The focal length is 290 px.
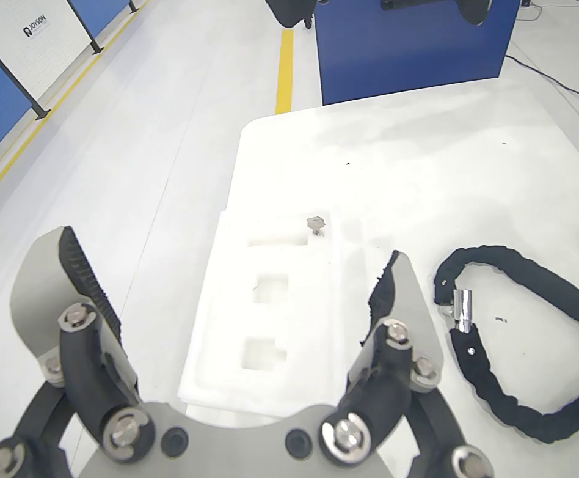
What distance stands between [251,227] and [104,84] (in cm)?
326.2

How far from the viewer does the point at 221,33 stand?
2.740 metres

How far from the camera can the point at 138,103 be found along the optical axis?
2256 millimetres

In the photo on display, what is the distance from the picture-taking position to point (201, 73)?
91.78 inches

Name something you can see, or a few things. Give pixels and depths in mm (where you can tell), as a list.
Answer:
- chain lock (499,398)
- table (415,153): 573 mm
- foam tray (231,301): 414 mm
- key (315,224): 464 mm

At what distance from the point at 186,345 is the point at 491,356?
3.219 ft

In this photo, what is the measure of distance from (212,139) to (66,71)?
3.000 m

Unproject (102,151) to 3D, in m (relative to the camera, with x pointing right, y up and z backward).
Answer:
(-1.366, 0.652, -1.947)

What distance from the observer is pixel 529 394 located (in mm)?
334

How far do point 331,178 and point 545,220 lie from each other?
1.043 ft

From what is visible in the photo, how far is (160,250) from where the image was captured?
1343 millimetres

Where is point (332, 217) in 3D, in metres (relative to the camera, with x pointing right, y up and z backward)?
(0.071, 0.036, -0.512)

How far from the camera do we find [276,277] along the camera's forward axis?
0.430 m

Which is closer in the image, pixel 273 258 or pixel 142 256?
pixel 273 258

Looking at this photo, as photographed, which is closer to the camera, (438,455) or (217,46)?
(438,455)

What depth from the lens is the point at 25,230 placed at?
63.34 inches

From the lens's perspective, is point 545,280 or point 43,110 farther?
point 43,110

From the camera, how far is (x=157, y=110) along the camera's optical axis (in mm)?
2133
